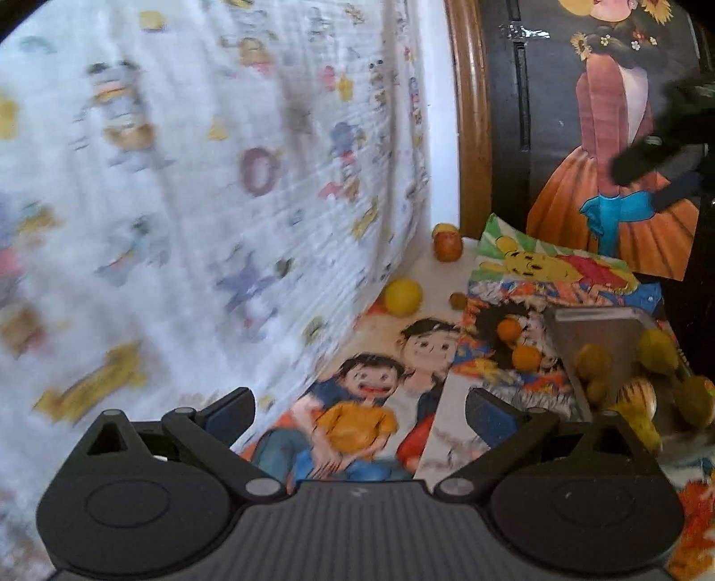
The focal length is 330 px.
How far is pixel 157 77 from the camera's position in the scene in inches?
4.79

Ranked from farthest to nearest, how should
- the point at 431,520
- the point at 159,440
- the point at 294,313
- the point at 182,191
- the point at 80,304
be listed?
the point at 294,313
the point at 182,191
the point at 80,304
the point at 159,440
the point at 431,520

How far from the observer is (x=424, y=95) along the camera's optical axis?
594mm

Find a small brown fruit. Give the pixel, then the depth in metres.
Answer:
[457,300], 0.489 metres

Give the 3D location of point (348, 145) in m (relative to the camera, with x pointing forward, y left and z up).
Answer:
(0.300, 0.011, 0.164)

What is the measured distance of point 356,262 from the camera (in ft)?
1.174

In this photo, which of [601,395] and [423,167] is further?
[423,167]

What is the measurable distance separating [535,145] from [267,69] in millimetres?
823

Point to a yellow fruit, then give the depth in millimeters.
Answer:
[403,297], 468 millimeters

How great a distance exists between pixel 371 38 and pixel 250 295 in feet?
1.071

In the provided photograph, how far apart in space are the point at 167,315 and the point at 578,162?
97.9 centimetres

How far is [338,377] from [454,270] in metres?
0.357

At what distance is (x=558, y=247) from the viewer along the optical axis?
2.205 feet

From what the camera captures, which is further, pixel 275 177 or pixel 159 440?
pixel 275 177

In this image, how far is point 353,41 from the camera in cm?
26.7

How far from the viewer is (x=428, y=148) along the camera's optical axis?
66.5 centimetres

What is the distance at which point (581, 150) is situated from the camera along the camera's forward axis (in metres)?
0.679

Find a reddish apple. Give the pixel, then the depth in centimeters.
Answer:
(447, 247), 64.0 centimeters

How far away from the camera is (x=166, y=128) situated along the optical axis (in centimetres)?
13.9

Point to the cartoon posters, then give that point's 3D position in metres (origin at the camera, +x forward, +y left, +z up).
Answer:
[357, 402], at (0.340, 0.002, -0.097)

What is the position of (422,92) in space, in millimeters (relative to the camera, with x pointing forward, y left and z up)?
(584, -132, 460)

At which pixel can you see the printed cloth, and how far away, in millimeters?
(201, 178), 169 millimeters
